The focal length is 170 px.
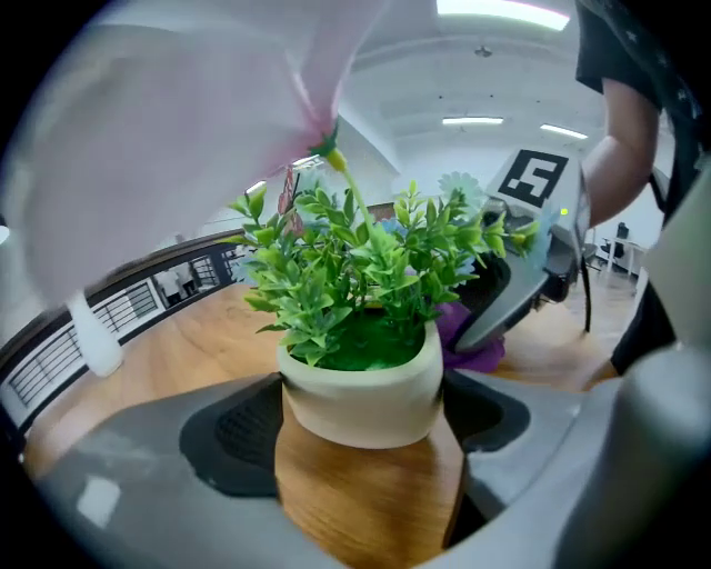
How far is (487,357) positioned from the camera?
12.5cm

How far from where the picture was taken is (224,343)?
0.242 meters

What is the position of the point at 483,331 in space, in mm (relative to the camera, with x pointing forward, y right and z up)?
(114, 100, -35)

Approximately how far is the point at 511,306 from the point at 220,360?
358mm

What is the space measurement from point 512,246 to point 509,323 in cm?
6.9

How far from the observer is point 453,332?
129 millimetres

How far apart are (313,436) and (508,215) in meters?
0.252

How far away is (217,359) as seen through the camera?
0.204 metres

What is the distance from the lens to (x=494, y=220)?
0.392ft

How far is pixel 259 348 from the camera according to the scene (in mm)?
227

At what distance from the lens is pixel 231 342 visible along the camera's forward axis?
0.803 feet

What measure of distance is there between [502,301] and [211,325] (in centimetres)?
50.5

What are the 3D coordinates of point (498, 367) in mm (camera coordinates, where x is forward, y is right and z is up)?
(138, 148, -85)

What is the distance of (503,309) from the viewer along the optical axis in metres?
0.108

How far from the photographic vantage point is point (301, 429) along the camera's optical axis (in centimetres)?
11.5

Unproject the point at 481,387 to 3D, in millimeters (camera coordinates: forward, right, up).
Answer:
(69, 64, -52)
